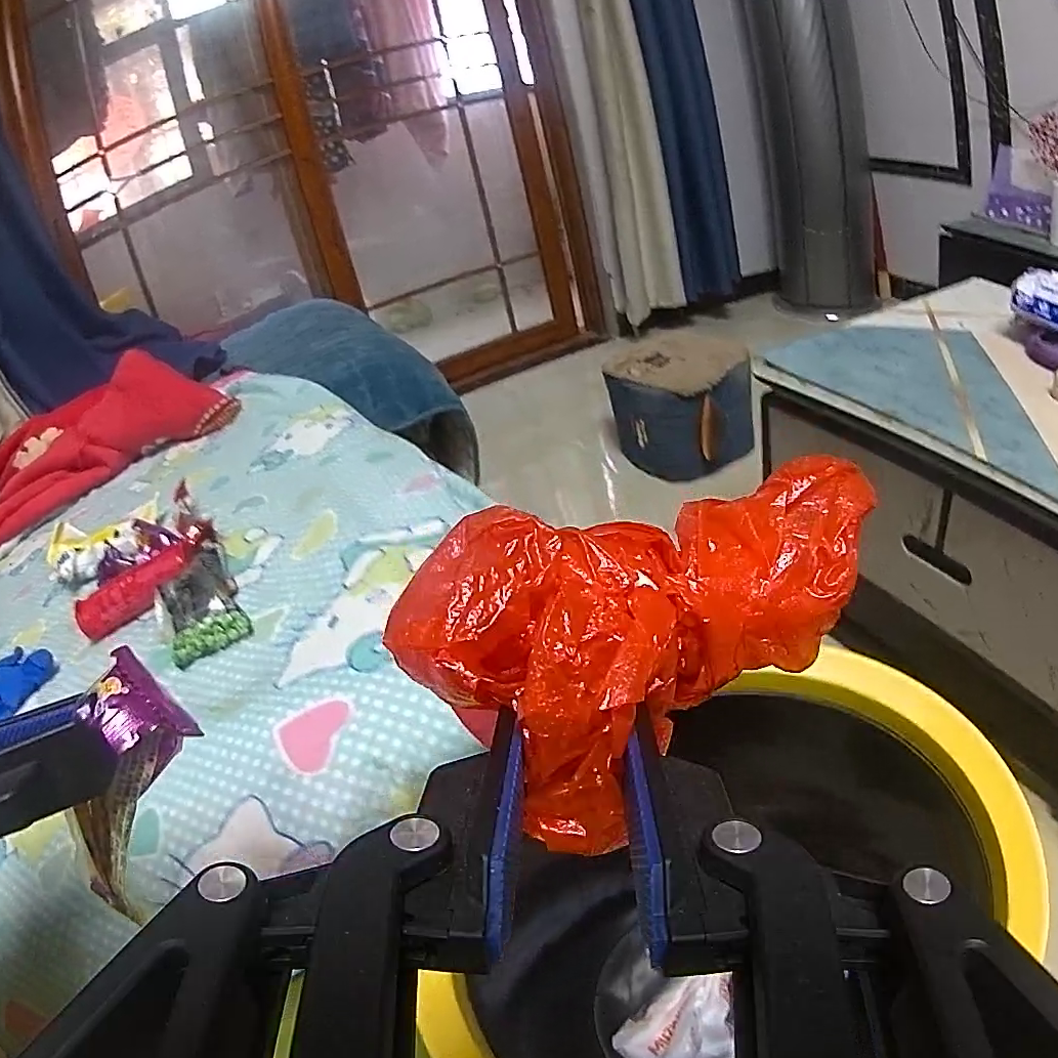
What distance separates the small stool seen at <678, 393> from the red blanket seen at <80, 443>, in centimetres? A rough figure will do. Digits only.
105

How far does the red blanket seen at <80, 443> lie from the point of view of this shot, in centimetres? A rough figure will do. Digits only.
55

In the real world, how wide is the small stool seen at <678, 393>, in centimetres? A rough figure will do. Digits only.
31

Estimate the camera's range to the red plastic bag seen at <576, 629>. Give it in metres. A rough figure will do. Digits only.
0.11

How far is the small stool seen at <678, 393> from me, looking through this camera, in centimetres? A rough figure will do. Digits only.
123

